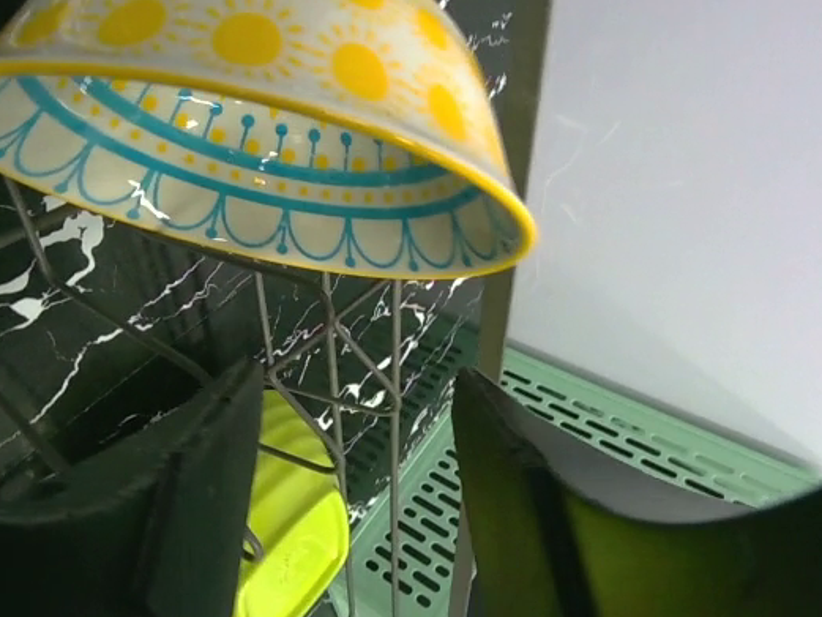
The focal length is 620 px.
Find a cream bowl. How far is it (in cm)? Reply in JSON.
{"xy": [227, 81], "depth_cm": 7.8}
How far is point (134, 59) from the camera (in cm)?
7.8
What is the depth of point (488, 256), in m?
0.145
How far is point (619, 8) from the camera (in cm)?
35.6
